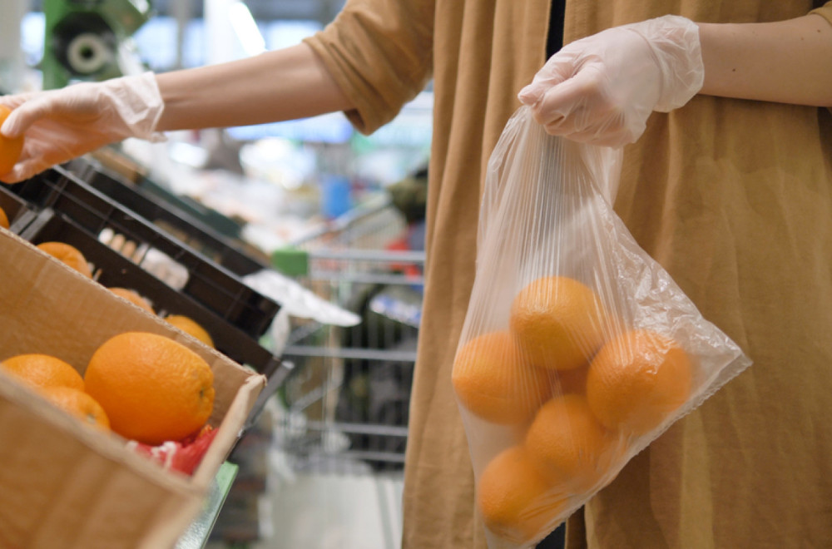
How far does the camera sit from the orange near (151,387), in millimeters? Roughly 673 millimeters from the viewpoint.
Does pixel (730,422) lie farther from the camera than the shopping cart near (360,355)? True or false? False.
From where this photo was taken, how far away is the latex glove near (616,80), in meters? About 0.778 meters.
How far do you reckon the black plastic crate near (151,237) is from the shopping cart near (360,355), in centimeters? Best guess: 59.1 centimeters.
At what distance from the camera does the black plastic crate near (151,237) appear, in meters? Close to 1.116 meters.
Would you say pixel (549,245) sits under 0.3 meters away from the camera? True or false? False.
